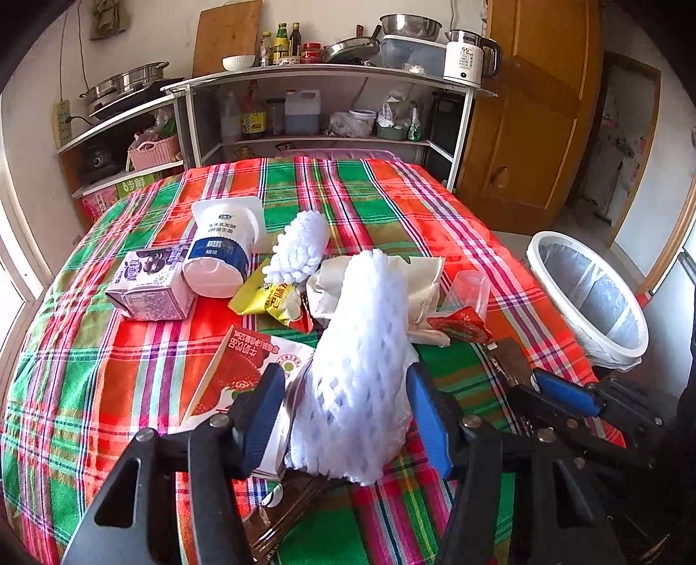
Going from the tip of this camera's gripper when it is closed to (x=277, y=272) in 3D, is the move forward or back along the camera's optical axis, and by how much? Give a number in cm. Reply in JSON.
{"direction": "forward", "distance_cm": 2.7}

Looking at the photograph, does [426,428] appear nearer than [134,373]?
Yes

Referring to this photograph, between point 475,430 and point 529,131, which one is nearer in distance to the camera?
point 475,430

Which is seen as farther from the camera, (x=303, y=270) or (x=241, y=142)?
(x=241, y=142)

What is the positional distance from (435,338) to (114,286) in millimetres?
236

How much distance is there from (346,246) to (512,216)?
141.1cm

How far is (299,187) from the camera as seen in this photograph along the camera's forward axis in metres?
0.336

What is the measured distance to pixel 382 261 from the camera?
128mm

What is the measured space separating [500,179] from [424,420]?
4.565ft

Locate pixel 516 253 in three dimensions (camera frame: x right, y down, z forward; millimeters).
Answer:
(900, -240, 1180)

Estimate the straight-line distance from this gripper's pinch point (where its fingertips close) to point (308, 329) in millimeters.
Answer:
46

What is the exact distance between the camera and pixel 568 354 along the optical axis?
171 millimetres

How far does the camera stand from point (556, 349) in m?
0.176

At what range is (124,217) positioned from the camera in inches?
11.52

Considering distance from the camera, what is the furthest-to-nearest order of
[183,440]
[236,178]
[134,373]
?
[236,178], [134,373], [183,440]

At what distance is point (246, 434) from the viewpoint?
69mm

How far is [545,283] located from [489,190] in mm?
1141

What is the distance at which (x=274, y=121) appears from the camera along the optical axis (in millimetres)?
971

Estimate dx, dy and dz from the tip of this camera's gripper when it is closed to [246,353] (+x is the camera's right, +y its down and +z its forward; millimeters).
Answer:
(-51, -6, 1)

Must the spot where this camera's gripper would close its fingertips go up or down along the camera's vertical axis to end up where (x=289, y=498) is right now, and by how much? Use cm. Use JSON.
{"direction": "down", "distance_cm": 5.7}

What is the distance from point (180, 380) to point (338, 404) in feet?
0.383

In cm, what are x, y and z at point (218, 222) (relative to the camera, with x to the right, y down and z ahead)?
(-9.3, -5.7, 17.7)

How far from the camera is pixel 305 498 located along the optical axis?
98mm

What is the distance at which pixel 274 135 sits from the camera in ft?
3.320

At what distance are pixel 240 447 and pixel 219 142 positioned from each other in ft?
4.172

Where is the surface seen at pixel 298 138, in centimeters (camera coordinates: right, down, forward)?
(-20.1, -70.1, 101.0)

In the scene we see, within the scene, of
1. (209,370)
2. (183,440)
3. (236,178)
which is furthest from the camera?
(236,178)
